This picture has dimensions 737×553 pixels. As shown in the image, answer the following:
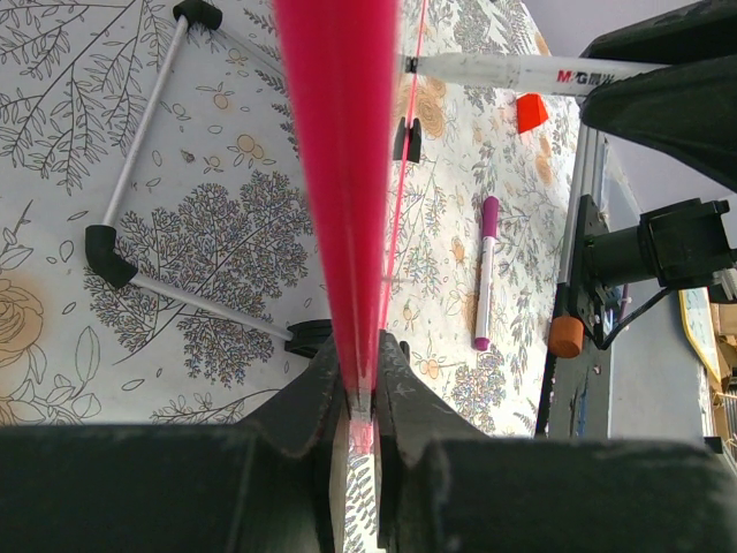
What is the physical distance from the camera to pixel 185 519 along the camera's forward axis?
0.103 ft

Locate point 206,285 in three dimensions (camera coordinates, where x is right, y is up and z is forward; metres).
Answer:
(-0.074, -0.004, 0.225)

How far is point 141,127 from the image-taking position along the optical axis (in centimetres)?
21.8

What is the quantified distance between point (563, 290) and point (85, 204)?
456mm

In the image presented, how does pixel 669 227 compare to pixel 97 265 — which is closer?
pixel 97 265

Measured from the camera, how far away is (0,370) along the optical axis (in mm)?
162

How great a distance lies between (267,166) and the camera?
0.879 ft

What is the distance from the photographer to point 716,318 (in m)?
2.962

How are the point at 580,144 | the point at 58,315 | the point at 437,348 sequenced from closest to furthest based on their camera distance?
the point at 58,315 → the point at 437,348 → the point at 580,144

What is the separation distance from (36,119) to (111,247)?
0.182 feet

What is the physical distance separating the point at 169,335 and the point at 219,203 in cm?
7.0

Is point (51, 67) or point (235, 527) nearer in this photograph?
point (235, 527)

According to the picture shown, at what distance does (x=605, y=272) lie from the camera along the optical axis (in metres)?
0.557

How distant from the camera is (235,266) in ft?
0.783

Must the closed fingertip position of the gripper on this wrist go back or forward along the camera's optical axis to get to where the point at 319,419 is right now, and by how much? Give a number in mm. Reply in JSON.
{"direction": "back", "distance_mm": 66}

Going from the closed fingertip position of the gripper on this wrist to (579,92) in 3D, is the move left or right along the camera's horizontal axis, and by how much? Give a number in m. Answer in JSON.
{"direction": "right", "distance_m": 0.061}

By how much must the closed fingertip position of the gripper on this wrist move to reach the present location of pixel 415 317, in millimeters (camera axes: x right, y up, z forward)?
(34, -7, 182)

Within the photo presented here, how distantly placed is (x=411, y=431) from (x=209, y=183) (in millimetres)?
194

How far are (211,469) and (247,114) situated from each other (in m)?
0.258

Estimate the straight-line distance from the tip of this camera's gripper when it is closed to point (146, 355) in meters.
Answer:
0.100

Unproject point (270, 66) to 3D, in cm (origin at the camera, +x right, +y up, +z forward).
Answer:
(-5.7, 12.1, 28.5)

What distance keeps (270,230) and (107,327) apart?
0.313 feet

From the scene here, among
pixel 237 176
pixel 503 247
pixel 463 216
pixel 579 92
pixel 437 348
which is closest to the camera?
pixel 579 92

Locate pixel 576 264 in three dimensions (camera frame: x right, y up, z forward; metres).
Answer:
(0.231, 0.013, 0.550)

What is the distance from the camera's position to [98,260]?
0.190 metres

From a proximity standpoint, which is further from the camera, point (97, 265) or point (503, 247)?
point (503, 247)

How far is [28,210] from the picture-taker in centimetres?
17.9
